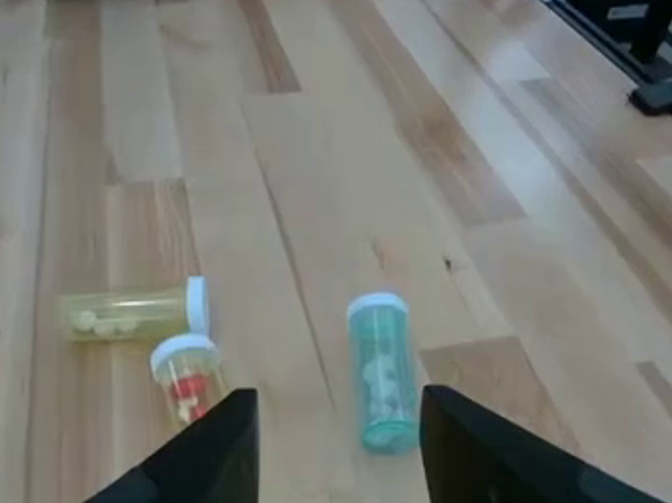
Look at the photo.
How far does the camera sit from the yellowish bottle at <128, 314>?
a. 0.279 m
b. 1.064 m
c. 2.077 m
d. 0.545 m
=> a.
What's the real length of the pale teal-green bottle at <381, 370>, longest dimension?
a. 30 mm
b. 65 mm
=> b.
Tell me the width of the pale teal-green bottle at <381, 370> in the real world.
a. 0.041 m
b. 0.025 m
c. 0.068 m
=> b.
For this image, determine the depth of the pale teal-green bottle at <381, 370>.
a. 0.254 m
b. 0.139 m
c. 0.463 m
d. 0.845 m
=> a.
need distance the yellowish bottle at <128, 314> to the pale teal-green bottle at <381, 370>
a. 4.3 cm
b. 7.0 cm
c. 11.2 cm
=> c.
